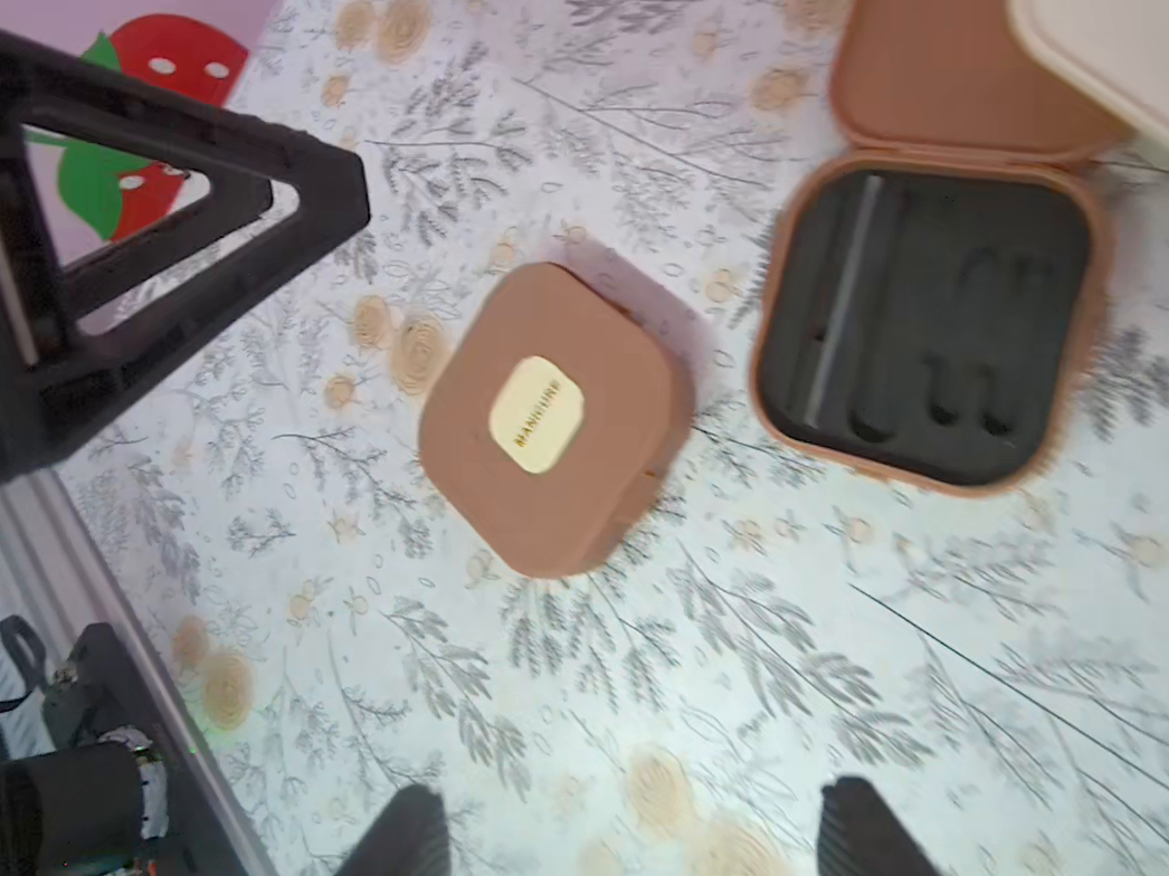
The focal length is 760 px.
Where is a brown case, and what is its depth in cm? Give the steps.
Pixel: (554, 516)
Edges: (474, 527), (631, 320)
Size in the image = √((631 - 474)² + (527 - 320)²) = 260 px
Physical size ≈ 10.5 cm
Distance from the camera = focal length · physical size / size in the image = 760 · 10.5 / 260 = 30.7 cm
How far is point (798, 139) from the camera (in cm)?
31.5
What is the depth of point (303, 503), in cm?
40.9
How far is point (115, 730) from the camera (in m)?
0.434
